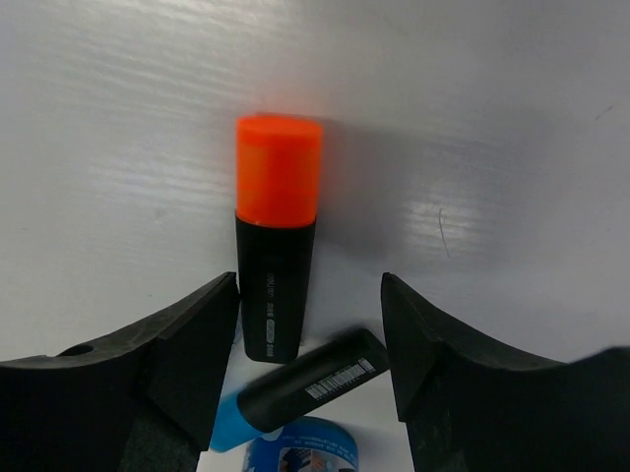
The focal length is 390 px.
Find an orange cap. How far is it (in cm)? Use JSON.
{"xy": [279, 147], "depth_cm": 11.2}
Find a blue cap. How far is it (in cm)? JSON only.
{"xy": [232, 432], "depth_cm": 18.6}
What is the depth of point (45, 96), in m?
0.121
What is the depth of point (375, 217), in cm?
14.1
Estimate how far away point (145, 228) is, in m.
0.146
